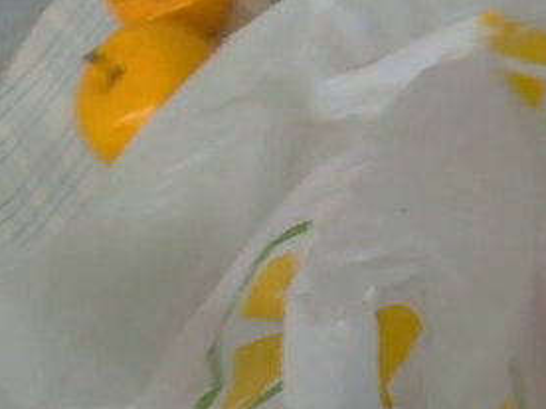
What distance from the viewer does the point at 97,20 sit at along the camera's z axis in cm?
53.2

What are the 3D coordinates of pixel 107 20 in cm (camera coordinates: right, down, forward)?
(-10.8, -12.2, 52.4)

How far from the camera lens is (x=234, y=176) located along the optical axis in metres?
0.285

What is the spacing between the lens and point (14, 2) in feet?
2.075

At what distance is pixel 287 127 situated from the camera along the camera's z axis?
0.279 metres

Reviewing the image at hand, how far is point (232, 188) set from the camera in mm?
284

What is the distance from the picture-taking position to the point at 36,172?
51.3cm

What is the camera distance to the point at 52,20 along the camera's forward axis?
0.563 metres

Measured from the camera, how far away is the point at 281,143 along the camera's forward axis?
0.911 ft

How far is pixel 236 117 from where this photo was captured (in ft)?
0.954
